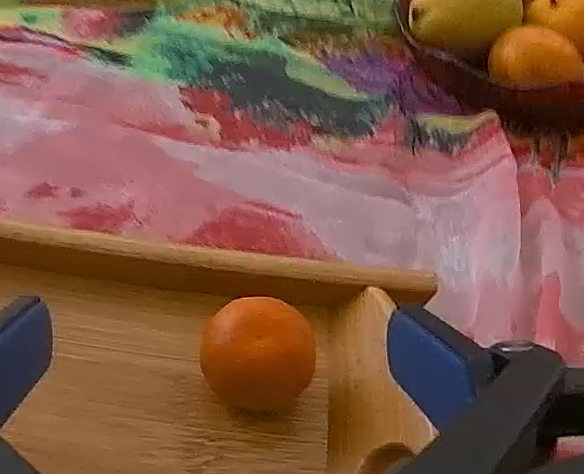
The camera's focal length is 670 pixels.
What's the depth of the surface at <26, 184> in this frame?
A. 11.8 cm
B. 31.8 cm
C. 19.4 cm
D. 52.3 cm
B
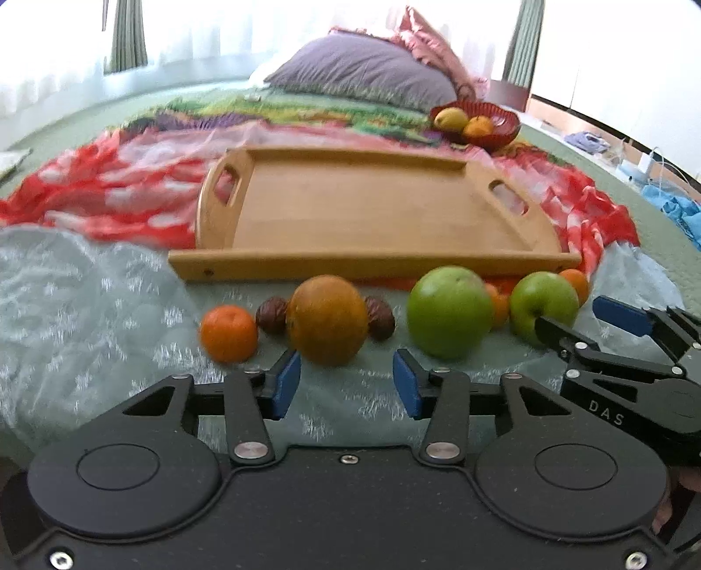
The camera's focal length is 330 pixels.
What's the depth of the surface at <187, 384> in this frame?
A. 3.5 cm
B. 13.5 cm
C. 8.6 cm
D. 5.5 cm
C
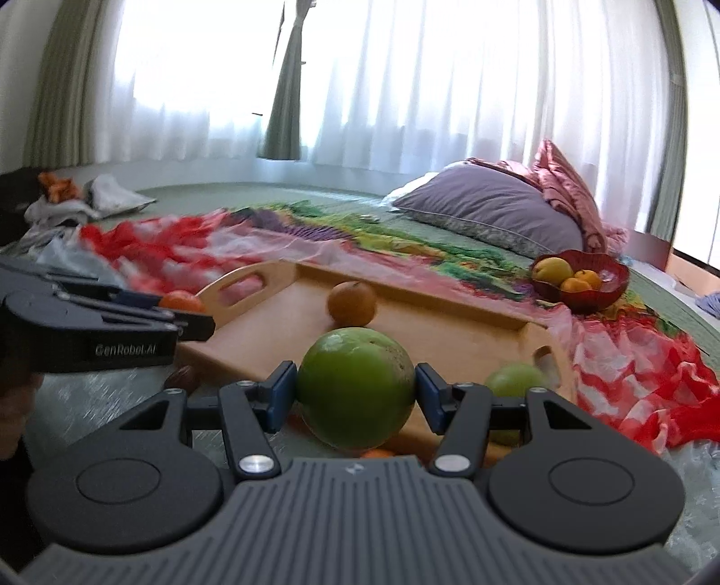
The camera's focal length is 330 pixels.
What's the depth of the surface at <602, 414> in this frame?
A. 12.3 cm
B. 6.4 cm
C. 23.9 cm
C
